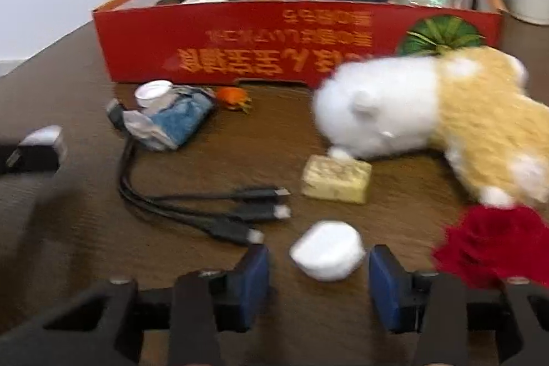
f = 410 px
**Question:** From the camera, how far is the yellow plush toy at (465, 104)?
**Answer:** The yellow plush toy at (465, 104) has a depth from the camera of 19 centimeters.

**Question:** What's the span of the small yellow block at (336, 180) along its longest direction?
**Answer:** At its longest, the small yellow block at (336, 180) measures roughly 3 centimeters.

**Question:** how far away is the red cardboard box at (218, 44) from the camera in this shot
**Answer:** The depth of the red cardboard box at (218, 44) is 29 centimeters.

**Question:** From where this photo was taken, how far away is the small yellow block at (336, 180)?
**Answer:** The camera is separated from the small yellow block at (336, 180) by 21 centimeters.

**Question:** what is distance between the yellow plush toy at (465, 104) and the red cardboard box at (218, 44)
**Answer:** Between the yellow plush toy at (465, 104) and the red cardboard box at (218, 44), the distance is 19 centimeters.

